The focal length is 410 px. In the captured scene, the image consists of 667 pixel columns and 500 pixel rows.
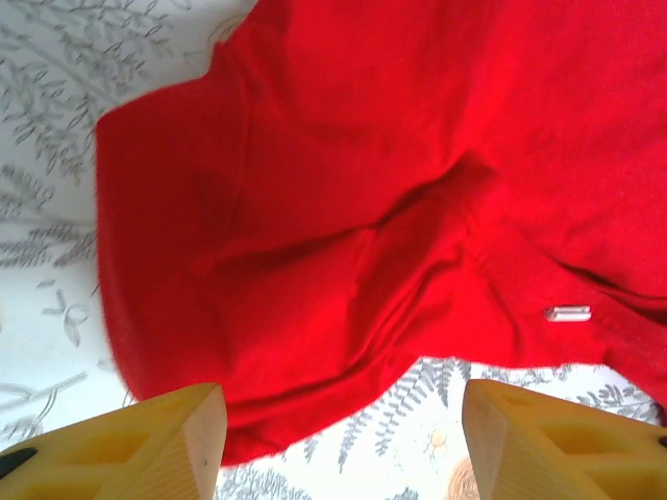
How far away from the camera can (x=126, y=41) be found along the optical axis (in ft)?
0.502

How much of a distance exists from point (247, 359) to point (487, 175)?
0.125 m

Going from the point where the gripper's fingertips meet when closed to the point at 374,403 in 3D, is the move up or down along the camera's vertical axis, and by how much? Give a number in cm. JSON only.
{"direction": "down", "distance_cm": 4.2}

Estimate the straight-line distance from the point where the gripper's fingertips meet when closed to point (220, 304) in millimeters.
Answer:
77

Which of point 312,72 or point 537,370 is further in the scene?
point 537,370

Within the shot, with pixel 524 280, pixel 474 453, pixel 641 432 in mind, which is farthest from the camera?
pixel 524 280

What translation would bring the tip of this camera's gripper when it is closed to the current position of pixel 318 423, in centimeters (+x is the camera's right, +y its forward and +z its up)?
(-1.0, 9.0, -4.4)

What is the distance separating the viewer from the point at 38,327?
14.5 centimetres

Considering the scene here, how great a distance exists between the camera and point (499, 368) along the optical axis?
0.770ft

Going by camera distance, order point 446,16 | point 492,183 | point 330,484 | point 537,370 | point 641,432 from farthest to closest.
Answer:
1. point 537,370
2. point 330,484
3. point 492,183
4. point 446,16
5. point 641,432

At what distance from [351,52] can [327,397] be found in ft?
0.480

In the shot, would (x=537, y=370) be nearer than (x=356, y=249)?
No

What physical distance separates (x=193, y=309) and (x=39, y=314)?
0.179 feet

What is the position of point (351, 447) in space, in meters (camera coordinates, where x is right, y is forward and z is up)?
(0.007, 0.199, -0.097)

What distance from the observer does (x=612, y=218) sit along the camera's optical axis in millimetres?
202

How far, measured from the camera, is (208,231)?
15.2 cm

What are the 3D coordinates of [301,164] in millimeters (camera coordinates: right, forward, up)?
(-14, 158, 34)

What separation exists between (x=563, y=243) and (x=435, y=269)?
8.0 cm

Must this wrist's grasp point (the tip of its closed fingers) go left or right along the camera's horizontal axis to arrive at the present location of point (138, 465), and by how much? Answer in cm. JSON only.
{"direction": "left", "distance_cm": 3.1}

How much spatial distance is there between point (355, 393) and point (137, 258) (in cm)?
11.2

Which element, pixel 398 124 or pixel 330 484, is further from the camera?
pixel 330 484

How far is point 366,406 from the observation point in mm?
193

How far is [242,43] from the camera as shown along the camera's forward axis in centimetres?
14.5

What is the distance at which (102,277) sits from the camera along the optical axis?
144 mm

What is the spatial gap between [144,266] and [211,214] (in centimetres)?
3.0

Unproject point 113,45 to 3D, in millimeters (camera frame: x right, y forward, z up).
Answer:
(-84, 151, 77)

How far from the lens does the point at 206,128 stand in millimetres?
148
